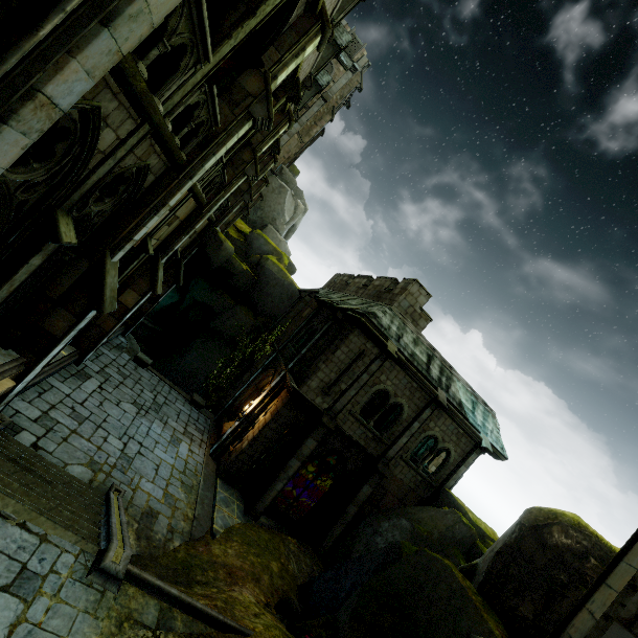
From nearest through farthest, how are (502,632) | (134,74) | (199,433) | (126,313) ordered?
(134,74), (502,632), (126,313), (199,433)

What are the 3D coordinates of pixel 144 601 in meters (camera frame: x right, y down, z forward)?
(-3.22, 5.24, 6.28)

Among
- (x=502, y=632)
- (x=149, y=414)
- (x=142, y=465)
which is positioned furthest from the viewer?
(x=149, y=414)

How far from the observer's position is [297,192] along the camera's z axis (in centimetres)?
4413

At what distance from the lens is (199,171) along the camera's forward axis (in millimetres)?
8938

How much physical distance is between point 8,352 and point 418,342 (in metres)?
15.5

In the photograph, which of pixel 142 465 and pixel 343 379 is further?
pixel 343 379

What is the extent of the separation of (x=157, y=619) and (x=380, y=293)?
53.3ft

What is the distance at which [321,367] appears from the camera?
15.1m

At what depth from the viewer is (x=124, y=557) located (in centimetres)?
647

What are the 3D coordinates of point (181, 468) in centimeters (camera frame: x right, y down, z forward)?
(-573, 622, 1407)

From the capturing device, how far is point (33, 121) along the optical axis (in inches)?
131

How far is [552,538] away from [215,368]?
20.7 m

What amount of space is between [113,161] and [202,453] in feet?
45.6

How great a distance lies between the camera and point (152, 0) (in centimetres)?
334

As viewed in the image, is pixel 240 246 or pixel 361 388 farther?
pixel 240 246

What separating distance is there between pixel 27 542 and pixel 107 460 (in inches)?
246

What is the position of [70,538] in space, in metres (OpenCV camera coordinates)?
(-4.54, 4.01, 6.19)

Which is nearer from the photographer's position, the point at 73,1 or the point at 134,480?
the point at 73,1

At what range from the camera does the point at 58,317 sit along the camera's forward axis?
856 centimetres

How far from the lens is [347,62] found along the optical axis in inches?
1386

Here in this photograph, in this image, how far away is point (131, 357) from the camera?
18.7 meters

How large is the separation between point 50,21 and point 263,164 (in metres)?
18.7
